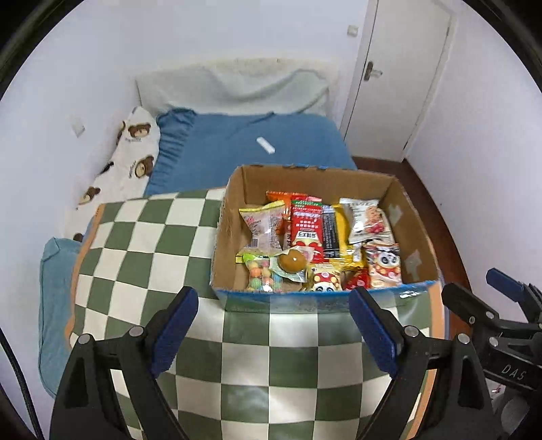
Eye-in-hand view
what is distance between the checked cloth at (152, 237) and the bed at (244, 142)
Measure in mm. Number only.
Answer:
933
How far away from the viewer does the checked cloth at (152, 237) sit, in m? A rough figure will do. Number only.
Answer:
0.38
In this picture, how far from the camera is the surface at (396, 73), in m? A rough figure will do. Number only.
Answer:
1.11
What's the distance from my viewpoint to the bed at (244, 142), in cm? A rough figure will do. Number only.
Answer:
115
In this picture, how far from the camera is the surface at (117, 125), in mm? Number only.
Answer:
943
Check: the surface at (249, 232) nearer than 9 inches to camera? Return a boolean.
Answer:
False
